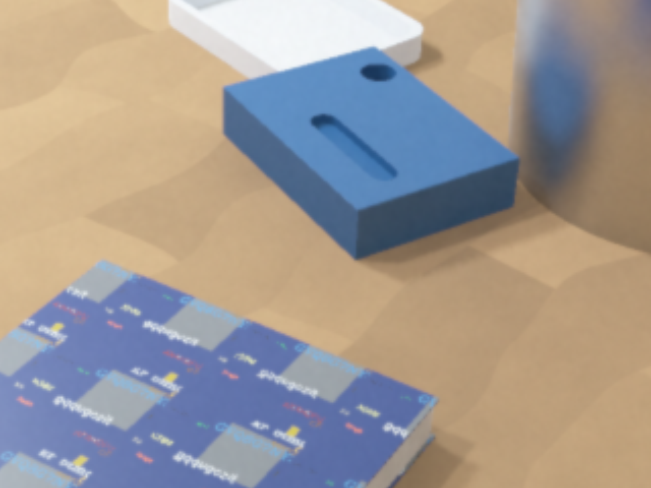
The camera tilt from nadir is 55 deg.
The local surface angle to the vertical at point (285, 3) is 90 deg.
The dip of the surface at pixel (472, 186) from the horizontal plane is 89 deg.
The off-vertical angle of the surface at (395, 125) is 90 deg.
